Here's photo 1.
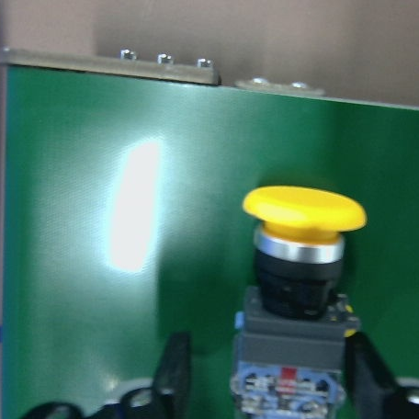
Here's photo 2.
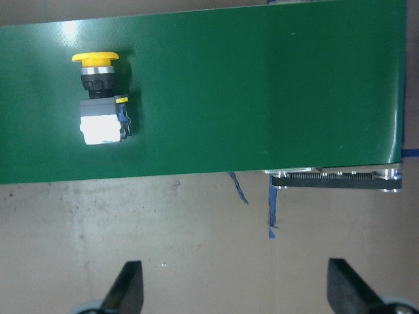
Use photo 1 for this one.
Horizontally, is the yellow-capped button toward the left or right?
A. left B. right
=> B
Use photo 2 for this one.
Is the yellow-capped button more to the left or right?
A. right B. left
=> B
